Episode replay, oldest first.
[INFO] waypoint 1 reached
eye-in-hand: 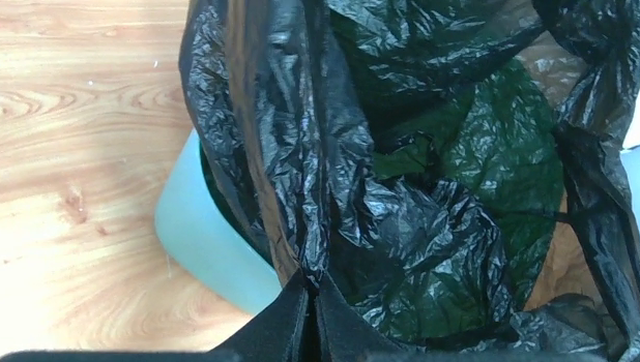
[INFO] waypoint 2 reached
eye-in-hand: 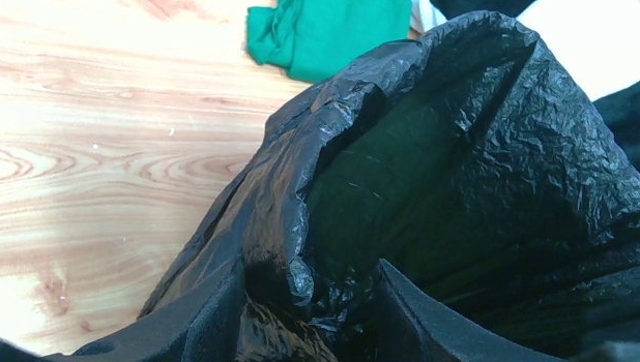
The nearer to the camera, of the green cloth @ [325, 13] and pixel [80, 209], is pixel [80, 209].
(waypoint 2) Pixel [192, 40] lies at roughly 0.435 m from the camera.
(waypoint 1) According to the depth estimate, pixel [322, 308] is 0.097 m from the camera.
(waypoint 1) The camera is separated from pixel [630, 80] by 0.239 m.
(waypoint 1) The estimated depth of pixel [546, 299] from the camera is 0.242 m.
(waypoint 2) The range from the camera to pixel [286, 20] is 0.476 m.
